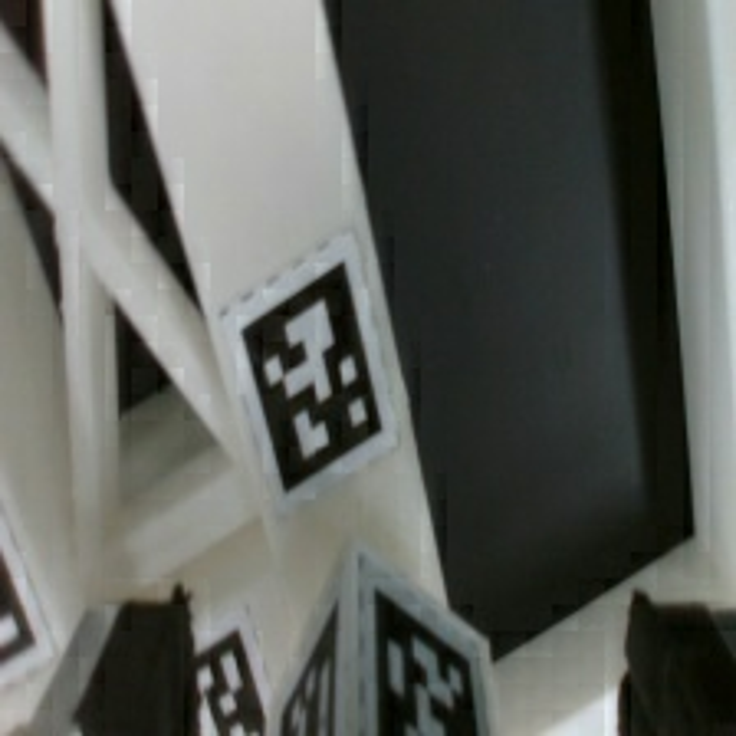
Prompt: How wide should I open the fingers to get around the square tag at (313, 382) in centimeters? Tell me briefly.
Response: The square tag at (313, 382) measures 2.6 centimetres across.

